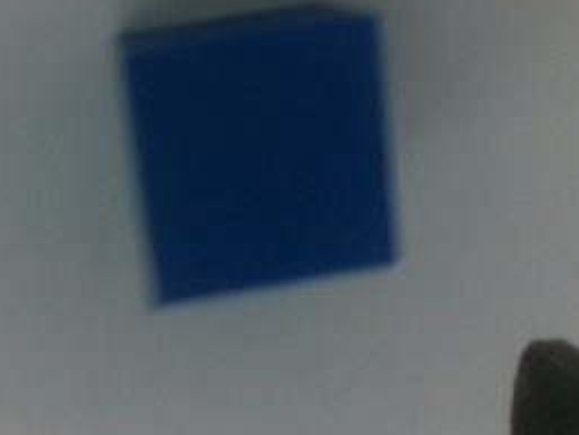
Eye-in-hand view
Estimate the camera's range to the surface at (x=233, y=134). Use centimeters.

Approx. 19.6 cm.

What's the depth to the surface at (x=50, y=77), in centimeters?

Approx. 23.3 cm.

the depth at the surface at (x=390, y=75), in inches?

Approx. 9.7 in.

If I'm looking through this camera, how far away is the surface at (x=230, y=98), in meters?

Approx. 0.194 m.

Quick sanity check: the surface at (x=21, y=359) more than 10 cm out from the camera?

Yes.

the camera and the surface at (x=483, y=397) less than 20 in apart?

Yes.

